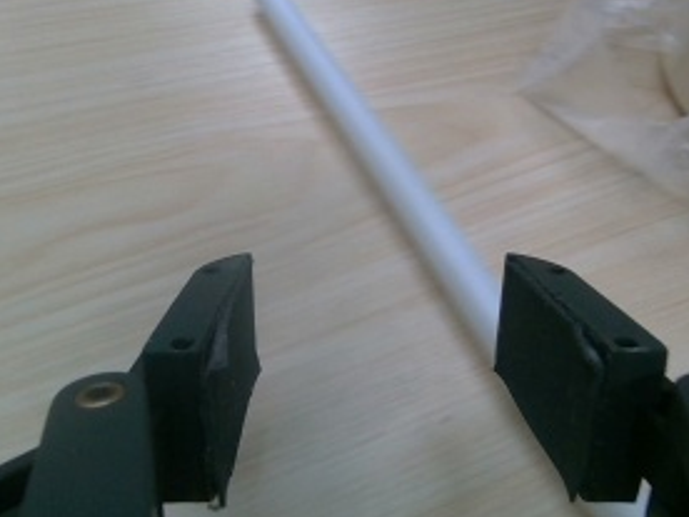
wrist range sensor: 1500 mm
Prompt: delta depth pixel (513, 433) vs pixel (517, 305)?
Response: about 3.5 centimeters

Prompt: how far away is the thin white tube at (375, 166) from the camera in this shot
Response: about 17.1 centimeters

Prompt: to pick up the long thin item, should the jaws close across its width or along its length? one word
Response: Width

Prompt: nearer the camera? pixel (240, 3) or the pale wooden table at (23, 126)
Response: the pale wooden table at (23, 126)

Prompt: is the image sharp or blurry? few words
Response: Blurry, soft focus

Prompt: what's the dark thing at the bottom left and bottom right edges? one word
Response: Gripper

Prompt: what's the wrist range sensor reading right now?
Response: The wrist range sensor reads 1500 mm.

